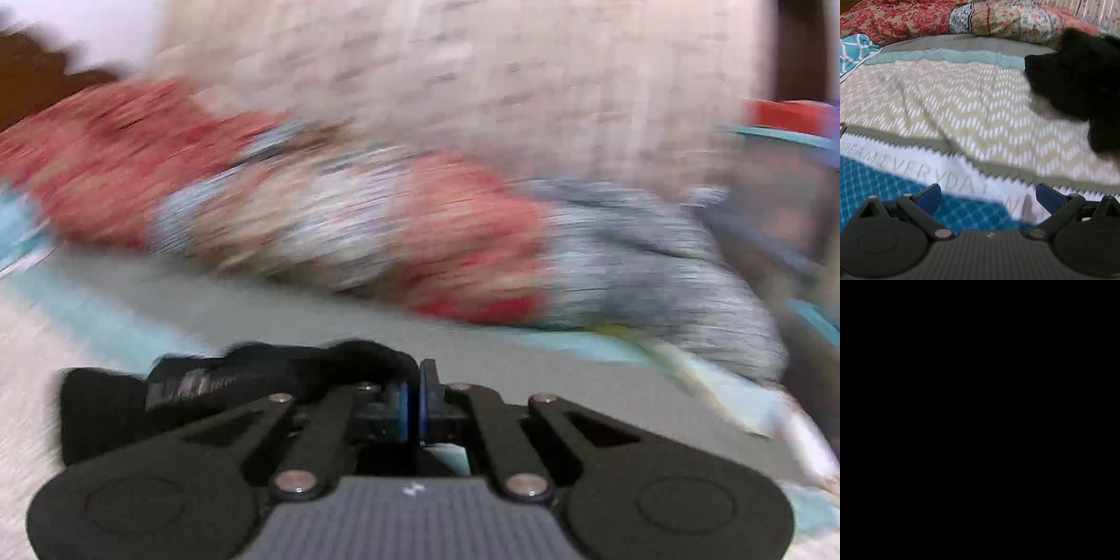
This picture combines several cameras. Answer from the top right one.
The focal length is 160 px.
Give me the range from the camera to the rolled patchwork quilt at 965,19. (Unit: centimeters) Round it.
46 centimeters
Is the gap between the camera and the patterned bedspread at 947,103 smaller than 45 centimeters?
Yes
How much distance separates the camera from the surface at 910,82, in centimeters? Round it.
25 centimeters
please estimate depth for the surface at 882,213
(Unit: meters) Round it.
0.07 meters
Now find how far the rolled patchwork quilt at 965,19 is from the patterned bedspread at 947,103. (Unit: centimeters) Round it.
45 centimeters
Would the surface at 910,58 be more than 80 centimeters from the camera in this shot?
No
